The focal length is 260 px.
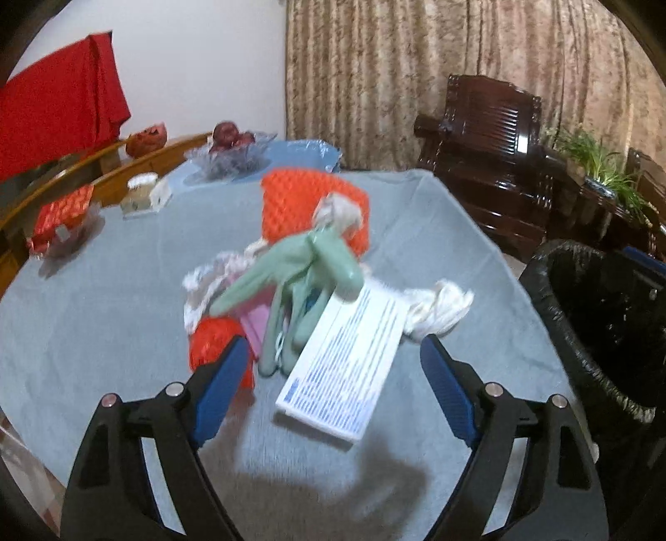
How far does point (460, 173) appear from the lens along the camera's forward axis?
112.2cm

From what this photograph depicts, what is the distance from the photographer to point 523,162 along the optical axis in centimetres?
125.8

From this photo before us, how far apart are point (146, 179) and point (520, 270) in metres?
1.536

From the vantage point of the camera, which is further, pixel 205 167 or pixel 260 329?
pixel 205 167

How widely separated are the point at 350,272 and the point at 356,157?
2.290 meters

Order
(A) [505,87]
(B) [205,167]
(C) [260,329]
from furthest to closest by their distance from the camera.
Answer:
1. (A) [505,87]
2. (B) [205,167]
3. (C) [260,329]

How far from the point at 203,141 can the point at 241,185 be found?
1.064 metres

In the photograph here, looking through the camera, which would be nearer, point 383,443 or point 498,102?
point 383,443

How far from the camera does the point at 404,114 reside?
1767 millimetres

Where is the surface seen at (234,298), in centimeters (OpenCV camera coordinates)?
(-7.9, 2.0, 19.0)

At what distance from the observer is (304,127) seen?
223.3 centimetres

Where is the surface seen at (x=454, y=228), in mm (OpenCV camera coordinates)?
(173, -65, 340)

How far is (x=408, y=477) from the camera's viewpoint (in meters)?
0.124

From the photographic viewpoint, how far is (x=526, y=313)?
0.695ft

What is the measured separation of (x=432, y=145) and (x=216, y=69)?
1693 mm

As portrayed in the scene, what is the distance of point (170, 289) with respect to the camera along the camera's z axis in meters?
0.272

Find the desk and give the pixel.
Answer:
(104, 316)

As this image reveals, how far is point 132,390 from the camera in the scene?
0.163 m
